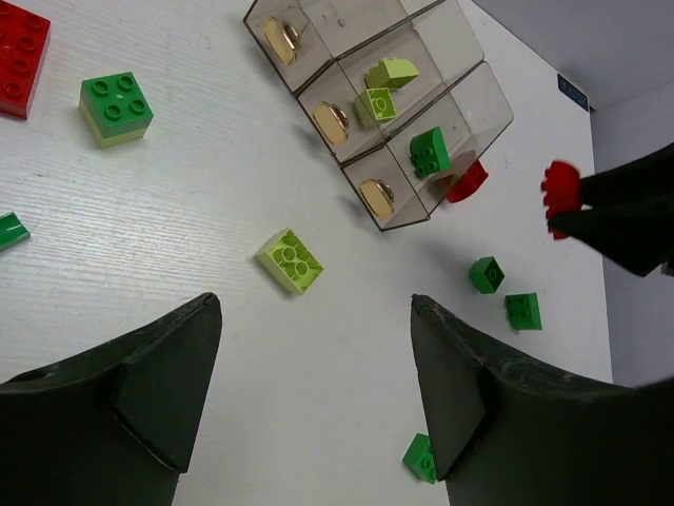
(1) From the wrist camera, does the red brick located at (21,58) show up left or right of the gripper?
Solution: left
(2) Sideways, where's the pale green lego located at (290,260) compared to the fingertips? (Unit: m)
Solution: 0.027 m to the left
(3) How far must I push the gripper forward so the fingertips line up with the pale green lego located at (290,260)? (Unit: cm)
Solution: about 12.9 cm
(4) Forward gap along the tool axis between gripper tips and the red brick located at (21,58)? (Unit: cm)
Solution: about 16.9 cm
